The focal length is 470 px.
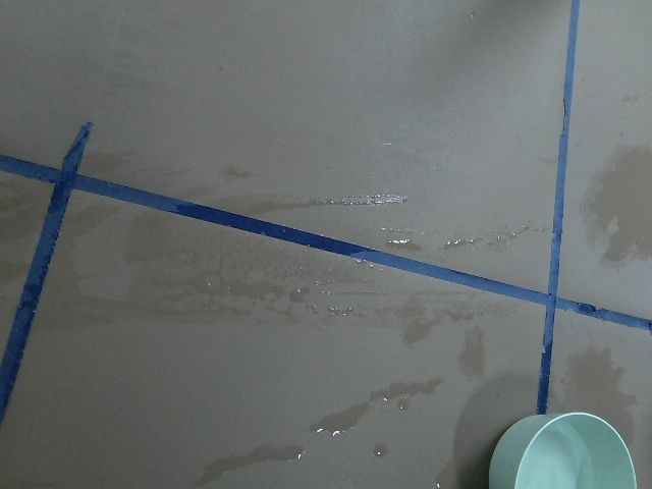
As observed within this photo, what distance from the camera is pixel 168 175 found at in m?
0.324

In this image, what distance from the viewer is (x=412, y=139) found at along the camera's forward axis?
392mm

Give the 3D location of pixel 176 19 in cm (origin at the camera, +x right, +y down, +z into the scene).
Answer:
(-10.7, -16.2, 33.8)

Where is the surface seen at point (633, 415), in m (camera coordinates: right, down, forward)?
(0.283, 0.155, 0.435)

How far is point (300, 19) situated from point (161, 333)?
25.7 cm

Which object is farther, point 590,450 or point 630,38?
point 630,38

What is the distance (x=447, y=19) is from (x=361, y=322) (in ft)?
0.909

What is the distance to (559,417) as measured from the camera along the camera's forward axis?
1.168 ft

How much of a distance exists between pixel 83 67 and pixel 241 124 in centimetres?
10.9

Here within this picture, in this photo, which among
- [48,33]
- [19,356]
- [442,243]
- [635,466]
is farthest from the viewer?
[635,466]

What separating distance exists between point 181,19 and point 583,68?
0.380m

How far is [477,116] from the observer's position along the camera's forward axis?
416 mm

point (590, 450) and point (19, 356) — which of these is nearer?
point (19, 356)

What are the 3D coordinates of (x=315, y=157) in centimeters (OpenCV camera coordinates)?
(-0.9, -6.8, 36.1)

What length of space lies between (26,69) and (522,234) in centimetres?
39.6

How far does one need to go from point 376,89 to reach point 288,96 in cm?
7.5

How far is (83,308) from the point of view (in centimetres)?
29.6

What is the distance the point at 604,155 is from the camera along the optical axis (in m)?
0.463

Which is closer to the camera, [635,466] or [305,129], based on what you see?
[305,129]

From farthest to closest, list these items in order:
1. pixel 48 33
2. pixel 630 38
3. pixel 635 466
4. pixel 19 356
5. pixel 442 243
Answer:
pixel 630 38 > pixel 635 466 > pixel 442 243 > pixel 48 33 > pixel 19 356

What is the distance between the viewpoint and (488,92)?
0.424 m

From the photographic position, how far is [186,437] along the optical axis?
1.009 ft

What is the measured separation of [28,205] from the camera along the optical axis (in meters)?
0.293
